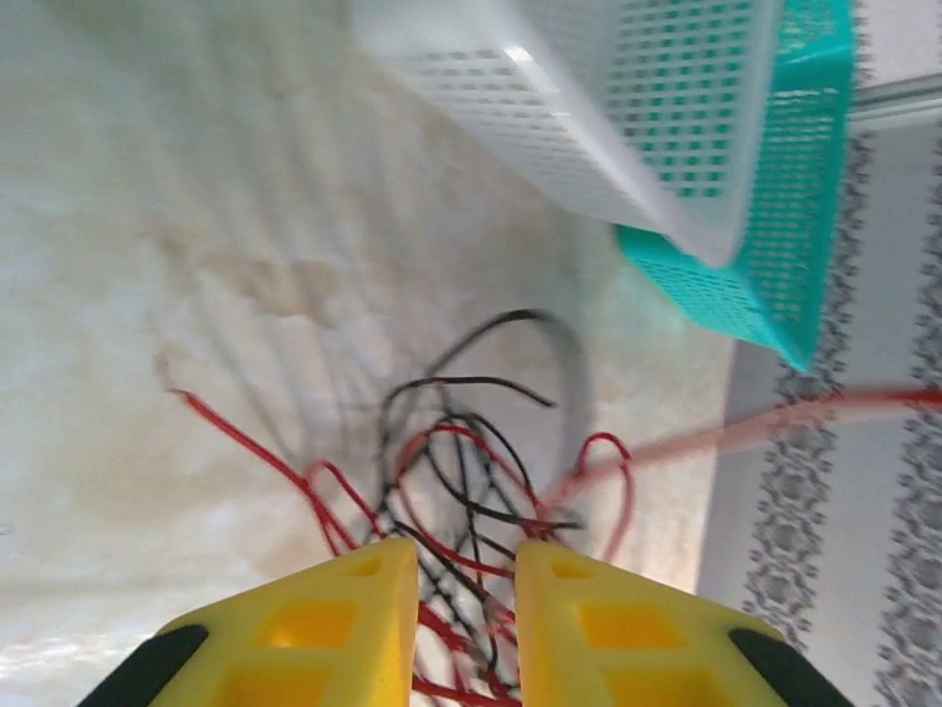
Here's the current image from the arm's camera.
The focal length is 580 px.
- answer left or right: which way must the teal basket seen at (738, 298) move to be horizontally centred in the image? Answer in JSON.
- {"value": "left"}
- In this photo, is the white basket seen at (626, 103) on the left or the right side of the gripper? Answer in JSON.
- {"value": "right"}
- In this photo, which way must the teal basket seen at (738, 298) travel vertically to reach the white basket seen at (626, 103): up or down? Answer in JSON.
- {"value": "up"}
